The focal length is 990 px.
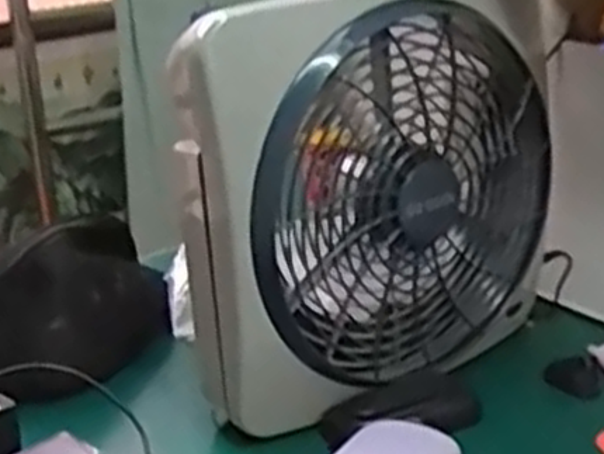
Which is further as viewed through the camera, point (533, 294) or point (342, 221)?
point (533, 294)

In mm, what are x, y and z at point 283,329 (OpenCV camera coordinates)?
(-13, 70, 683)

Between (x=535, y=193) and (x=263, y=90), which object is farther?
(x=535, y=193)

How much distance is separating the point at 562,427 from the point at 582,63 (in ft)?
0.914

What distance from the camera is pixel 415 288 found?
734 millimetres

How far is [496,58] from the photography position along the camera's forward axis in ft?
2.394

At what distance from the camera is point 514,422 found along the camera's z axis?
0.716 meters

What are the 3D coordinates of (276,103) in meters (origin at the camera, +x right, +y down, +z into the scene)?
(-0.016, -0.077, 0.616)

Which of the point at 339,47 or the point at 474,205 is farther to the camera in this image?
the point at 474,205

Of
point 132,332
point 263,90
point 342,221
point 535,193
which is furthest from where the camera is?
point 132,332

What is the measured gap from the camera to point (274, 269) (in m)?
0.666

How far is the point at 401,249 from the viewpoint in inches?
27.39

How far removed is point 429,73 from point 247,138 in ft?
0.498

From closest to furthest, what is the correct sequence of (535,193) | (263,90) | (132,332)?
1. (263,90)
2. (535,193)
3. (132,332)

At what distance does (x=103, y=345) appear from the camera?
82.7 cm

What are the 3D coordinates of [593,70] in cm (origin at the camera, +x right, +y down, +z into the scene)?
(22.3, -12.0, 78.2)

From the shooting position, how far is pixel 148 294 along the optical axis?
0.864 metres

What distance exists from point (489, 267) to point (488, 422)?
0.120 m

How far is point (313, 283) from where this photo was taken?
26.75 inches

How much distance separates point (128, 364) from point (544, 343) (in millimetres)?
345

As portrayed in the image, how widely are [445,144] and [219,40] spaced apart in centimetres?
18.8

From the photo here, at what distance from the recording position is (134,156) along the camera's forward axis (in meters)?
1.937

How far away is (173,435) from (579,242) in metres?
0.368
